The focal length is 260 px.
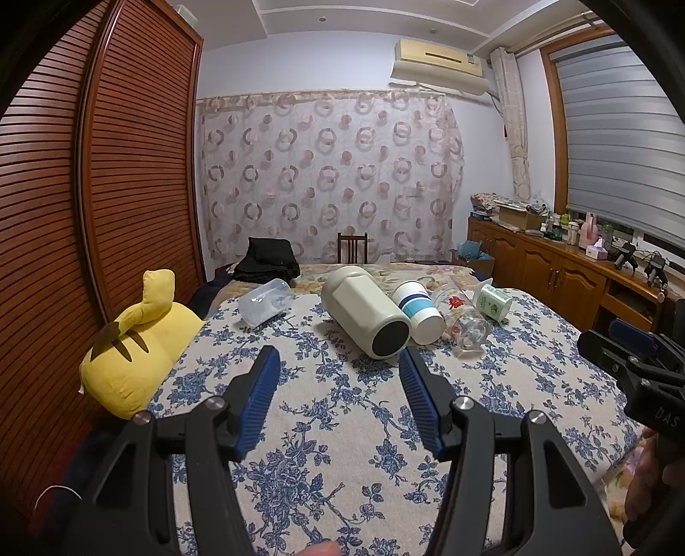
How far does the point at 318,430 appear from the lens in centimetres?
22.5

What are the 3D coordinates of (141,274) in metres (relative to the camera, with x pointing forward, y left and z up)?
(0.750, 0.722, 0.036)

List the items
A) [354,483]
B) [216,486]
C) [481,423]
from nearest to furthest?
[216,486] < [481,423] < [354,483]

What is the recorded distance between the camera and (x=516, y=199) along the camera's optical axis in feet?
5.885

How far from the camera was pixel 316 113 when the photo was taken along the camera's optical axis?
1829mm

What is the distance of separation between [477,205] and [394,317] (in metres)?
2.272

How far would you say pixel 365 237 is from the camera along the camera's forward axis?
87.02 inches

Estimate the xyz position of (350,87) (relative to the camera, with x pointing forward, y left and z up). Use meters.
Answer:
(1.761, -0.080, 1.652)

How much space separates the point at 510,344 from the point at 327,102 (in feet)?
7.203

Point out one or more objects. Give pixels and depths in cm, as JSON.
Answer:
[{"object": "yellow plush toy", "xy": [137, 347], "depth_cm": 46.8}, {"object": "slatted wooden wardrobe", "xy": [128, 170], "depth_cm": 61.6}, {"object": "chair", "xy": [351, 248], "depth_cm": 223.7}, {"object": "tumbler", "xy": [364, 309], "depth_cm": 32.6}]

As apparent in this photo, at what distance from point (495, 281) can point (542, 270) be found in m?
0.545

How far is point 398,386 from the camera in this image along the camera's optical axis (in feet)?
0.926

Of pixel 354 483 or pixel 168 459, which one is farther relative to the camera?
pixel 354 483

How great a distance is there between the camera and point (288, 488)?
162 mm

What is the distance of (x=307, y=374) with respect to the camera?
0.305 metres

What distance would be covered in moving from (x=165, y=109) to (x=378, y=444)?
1302 millimetres

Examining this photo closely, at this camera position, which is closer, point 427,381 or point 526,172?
point 427,381

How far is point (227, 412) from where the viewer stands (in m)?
0.070
